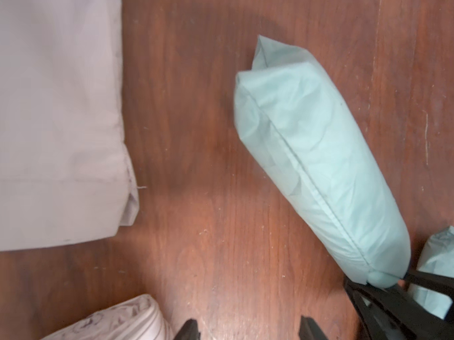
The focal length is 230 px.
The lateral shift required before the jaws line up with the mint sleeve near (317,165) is 3.7cm to the right.
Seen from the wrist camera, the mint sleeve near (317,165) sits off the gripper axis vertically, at 4.7cm up.
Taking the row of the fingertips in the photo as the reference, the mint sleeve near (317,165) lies above it.
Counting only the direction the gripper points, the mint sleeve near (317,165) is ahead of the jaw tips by 5.8cm.
